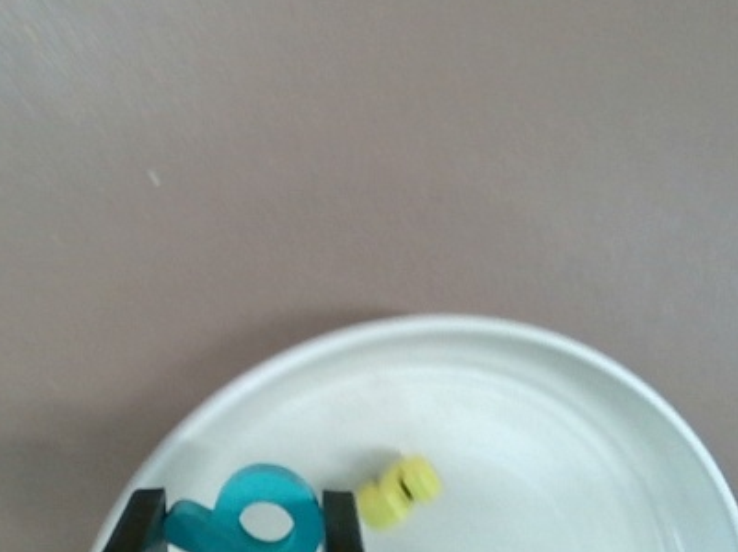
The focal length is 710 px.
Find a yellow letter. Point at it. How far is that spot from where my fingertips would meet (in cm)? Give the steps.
Where the fingertips would meet: pixel (246, 534), depth: about 16.4 cm
Yellow letter: pixel (400, 490), depth: about 20.1 cm
Forward = object depth - fingertip depth = 20.1 - 16.4 = 3.7 cm
Right of the fingertips: about 4.1 cm
Down from the fingertips: about 0.1 cm
Straight-line distance = sqrt(forward^2 + right^2 + down^2) = sqrt(3.7^2 + 4.1^2 + 0.1^2) = 5.5 cm
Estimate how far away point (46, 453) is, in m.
0.204
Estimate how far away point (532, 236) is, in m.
0.221
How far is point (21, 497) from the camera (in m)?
0.203
